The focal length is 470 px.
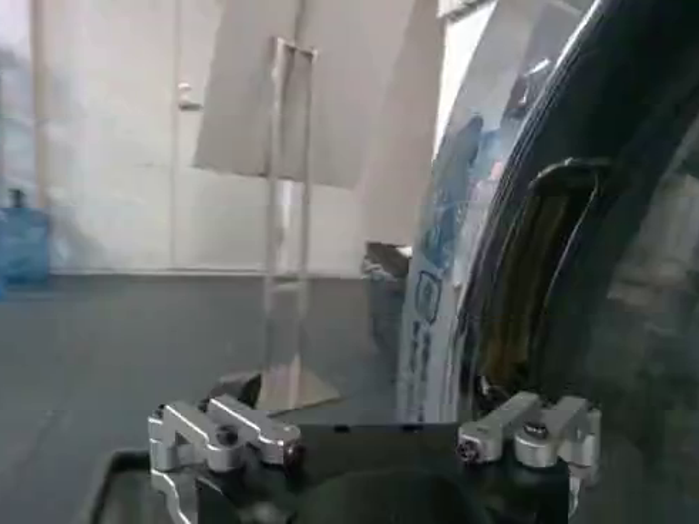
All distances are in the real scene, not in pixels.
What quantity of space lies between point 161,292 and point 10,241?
2.684 ft

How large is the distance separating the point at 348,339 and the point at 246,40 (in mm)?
1153

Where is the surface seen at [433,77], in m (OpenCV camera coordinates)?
(0.495, -1.087, 2.806)

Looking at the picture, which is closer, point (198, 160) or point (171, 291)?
point (198, 160)

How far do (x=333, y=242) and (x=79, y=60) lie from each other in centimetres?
169.3

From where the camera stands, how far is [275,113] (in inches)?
48.47

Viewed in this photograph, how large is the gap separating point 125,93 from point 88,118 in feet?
0.801

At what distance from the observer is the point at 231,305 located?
7.701ft

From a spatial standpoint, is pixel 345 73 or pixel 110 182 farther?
pixel 110 182

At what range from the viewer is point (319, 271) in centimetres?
289.1

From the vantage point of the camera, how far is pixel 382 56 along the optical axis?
1.346m

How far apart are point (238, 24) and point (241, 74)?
0.368 ft

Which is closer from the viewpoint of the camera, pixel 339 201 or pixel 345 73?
pixel 345 73

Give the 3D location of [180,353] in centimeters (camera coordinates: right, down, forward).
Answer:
(-61.1, 33.1, 168.4)

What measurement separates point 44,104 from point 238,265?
133.8cm

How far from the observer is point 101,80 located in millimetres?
2540

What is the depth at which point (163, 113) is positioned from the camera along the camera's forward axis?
2.644 metres

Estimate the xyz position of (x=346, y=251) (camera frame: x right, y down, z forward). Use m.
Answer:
(-0.019, -0.064, 2.906)

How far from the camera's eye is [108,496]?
0.614 meters

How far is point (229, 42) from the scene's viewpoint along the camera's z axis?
114.7cm

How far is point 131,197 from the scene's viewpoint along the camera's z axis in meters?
2.683
